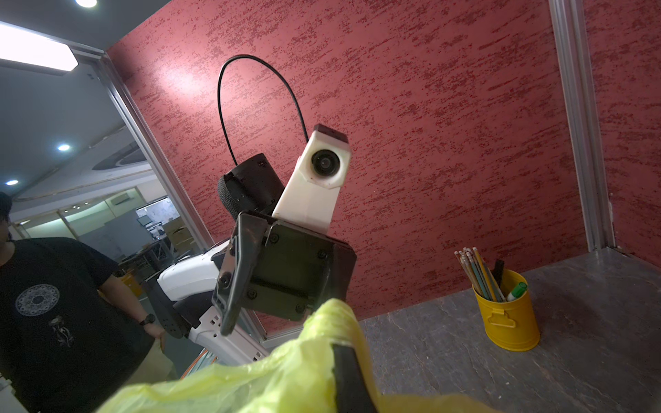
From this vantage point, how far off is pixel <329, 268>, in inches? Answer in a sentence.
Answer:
Pixel <329, 268> is at a depth of 7.1 in.
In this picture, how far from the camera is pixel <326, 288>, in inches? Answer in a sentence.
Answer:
The photo places pixel <326, 288> at a depth of 6.7 in.
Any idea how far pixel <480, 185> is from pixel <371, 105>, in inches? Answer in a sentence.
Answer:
Pixel <480, 185> and pixel <371, 105> are 13.4 in apart.
